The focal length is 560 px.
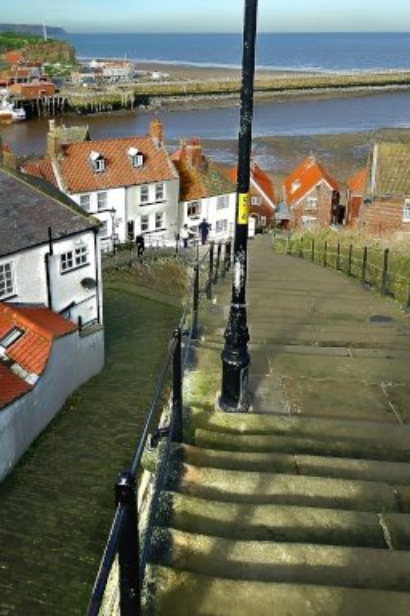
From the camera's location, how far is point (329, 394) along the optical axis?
660 centimetres

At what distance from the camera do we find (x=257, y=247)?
2325 centimetres

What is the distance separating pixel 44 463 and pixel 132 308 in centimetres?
1107

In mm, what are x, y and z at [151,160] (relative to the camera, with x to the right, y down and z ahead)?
(-3213, -8873, 32225)

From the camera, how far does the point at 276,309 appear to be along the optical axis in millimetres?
10509

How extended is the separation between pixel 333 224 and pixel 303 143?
28947mm

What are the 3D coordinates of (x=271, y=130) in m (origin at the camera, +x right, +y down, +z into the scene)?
(8.56, -23.11, 70.02)

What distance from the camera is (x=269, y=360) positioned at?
754 centimetres

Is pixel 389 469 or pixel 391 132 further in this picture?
pixel 391 132

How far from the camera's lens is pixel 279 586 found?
150 inches

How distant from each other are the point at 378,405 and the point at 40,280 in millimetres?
13195

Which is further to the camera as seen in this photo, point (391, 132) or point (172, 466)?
point (391, 132)

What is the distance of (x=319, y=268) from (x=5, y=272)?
924 cm

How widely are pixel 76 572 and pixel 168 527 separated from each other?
22.7 ft

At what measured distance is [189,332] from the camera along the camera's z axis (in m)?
8.33

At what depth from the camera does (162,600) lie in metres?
3.71

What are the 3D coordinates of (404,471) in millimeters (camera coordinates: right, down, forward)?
(1631, 1300, 5021)

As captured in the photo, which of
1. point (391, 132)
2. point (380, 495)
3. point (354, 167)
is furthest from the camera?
point (391, 132)

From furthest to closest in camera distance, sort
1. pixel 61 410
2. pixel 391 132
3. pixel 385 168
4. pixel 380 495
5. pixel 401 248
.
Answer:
pixel 391 132, pixel 385 168, pixel 401 248, pixel 61 410, pixel 380 495

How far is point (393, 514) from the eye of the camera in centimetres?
447

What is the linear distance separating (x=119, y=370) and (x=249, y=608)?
15330 mm

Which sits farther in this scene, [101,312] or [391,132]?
[391,132]

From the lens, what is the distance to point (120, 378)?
714 inches
